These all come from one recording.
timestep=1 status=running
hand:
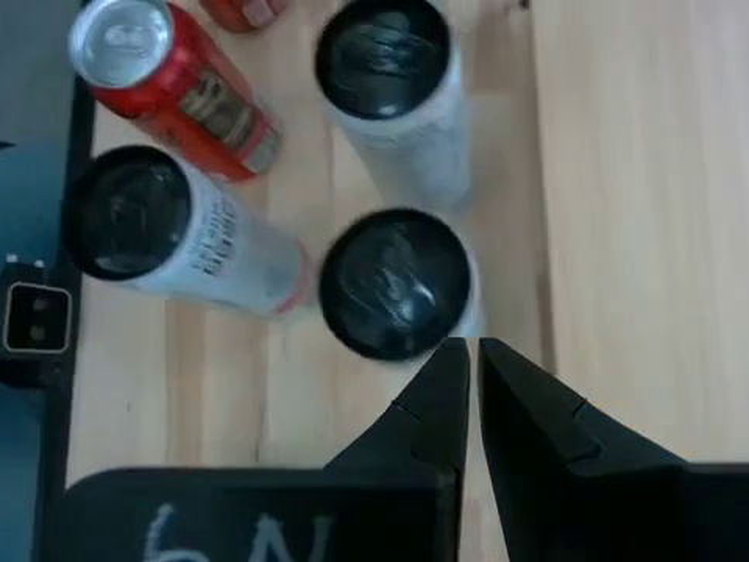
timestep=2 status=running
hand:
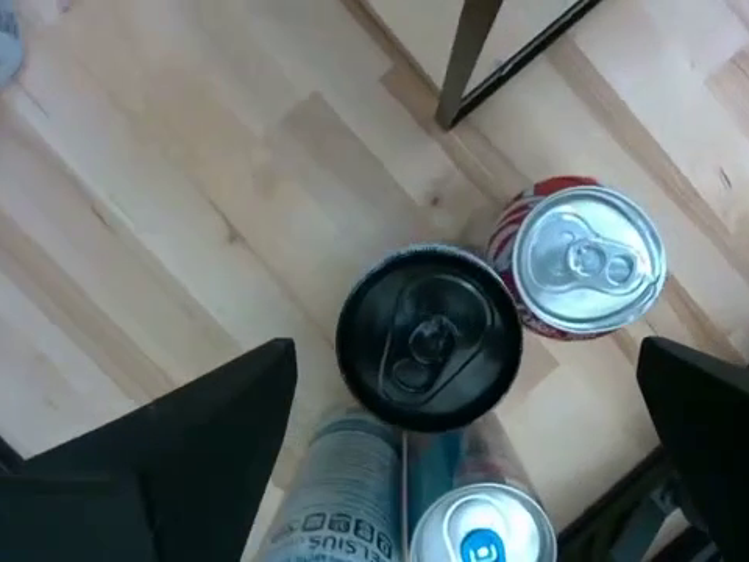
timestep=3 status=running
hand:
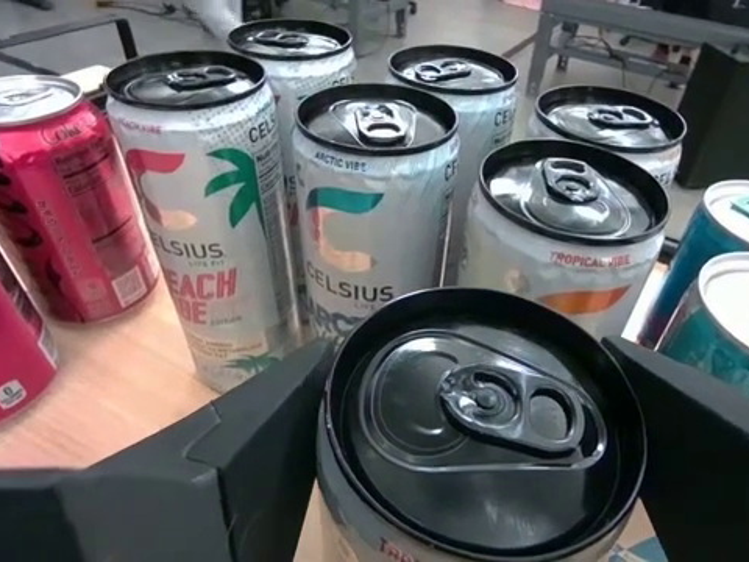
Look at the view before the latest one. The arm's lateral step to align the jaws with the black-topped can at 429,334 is 1.1 centimeters to the left.
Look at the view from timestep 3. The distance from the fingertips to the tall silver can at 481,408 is 2.3 centimeters.
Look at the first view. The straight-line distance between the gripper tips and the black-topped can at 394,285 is 7.1 centimeters.
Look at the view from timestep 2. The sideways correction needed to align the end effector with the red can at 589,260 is 4.4 centimeters to the right.
